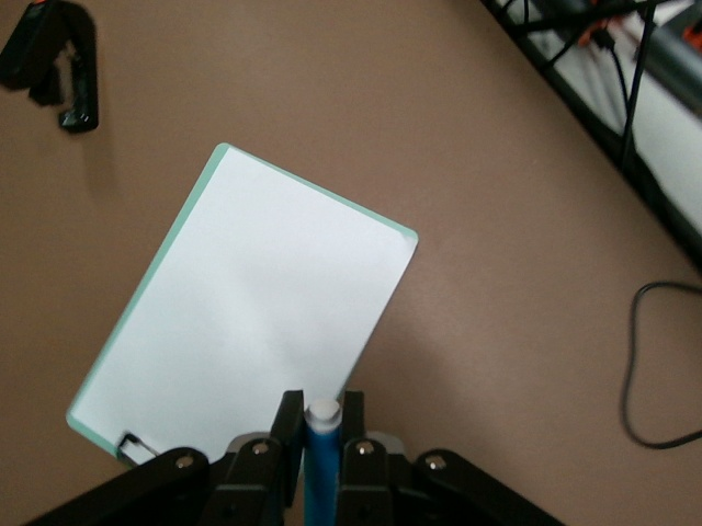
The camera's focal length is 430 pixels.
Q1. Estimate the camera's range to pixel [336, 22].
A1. 429 millimetres

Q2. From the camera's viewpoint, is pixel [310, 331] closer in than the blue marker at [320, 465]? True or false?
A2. false

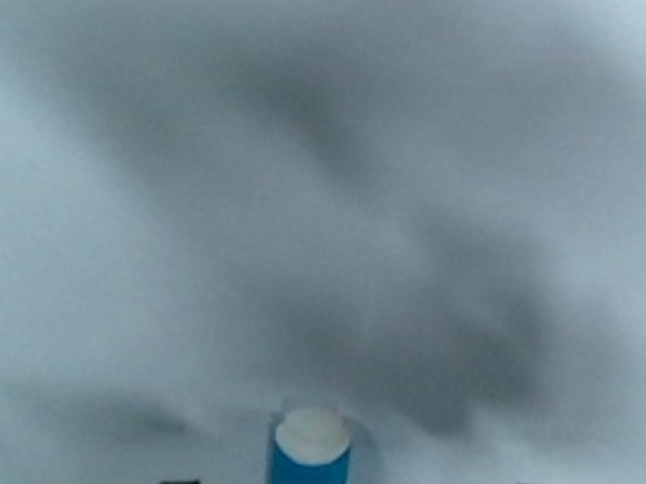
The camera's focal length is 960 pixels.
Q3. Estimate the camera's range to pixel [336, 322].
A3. 197 millimetres

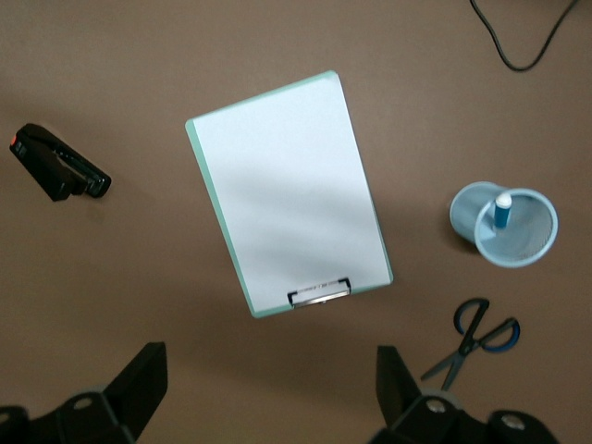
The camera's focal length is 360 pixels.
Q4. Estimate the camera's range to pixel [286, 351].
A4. 563 millimetres

